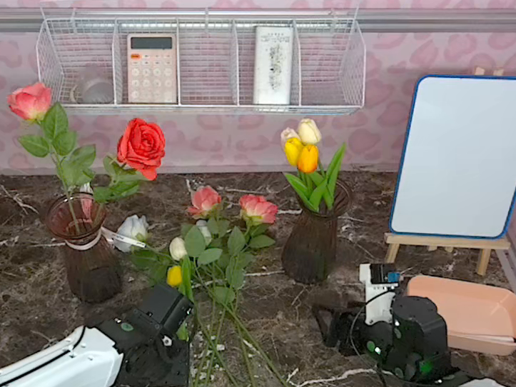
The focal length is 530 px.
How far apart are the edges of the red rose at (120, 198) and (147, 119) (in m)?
0.159
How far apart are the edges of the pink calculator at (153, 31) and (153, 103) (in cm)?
13.0
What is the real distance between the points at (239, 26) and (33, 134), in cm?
41.7
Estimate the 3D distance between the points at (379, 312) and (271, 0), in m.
0.578
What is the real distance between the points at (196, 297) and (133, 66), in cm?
44.2
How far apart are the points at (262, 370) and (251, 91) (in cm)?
49.1
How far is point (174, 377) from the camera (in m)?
0.780
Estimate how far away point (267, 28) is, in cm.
94.4
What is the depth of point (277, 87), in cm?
94.5
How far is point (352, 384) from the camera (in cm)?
90.8
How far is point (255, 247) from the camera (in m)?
1.068
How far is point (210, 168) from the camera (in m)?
1.264
